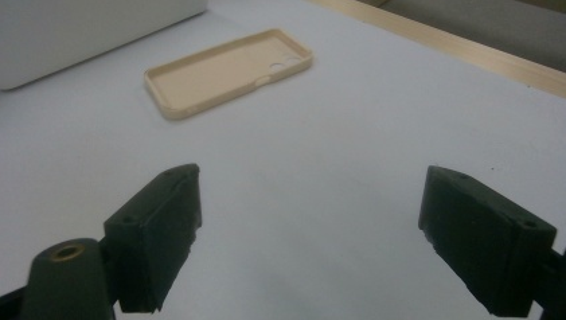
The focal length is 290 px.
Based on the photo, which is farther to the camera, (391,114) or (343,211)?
(391,114)

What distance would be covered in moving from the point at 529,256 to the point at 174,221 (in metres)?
0.084

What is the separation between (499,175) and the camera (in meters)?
0.230

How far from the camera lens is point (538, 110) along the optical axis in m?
0.278

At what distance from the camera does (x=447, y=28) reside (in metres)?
1.780

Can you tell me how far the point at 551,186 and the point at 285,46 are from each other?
28.4 cm

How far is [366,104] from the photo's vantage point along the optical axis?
0.930ft

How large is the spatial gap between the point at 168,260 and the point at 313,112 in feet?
0.727

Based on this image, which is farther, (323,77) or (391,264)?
(323,77)

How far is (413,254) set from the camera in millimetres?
191

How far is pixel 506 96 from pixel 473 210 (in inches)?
11.38

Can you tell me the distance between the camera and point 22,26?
0.267m

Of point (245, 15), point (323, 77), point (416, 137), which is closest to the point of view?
point (416, 137)

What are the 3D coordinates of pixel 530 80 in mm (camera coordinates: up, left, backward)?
(95, -294, -345)

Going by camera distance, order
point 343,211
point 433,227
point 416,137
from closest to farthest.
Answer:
point 433,227, point 343,211, point 416,137

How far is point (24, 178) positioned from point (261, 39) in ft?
0.881

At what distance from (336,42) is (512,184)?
237 mm

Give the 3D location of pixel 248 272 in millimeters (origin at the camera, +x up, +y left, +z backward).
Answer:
(-71, 22, -184)

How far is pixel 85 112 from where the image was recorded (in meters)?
0.274

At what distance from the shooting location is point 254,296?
17.5 centimetres

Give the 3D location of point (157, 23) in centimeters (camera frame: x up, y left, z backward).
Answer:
(16.7, 15.3, -35.6)

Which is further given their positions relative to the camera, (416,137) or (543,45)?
(543,45)

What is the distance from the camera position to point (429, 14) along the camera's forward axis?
6.229 ft
